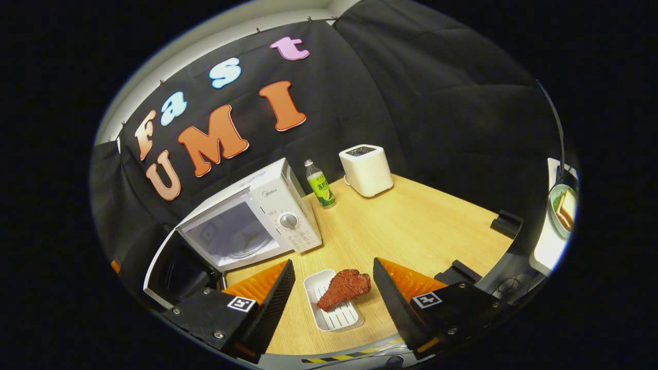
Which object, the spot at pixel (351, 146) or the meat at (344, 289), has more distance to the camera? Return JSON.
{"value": "spot at pixel (351, 146)"}
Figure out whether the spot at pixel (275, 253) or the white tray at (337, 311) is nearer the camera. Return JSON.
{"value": "white tray at (337, 311)"}
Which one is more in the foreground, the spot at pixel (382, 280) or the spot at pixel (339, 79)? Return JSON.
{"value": "spot at pixel (382, 280)"}
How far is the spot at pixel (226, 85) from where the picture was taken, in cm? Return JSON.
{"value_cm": 57.2}
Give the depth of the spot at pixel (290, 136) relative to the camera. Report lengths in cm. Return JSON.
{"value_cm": 79.3}
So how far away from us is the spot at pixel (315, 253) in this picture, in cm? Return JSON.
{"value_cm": 41.6}
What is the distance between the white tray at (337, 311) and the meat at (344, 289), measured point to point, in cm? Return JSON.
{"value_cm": 6.8}
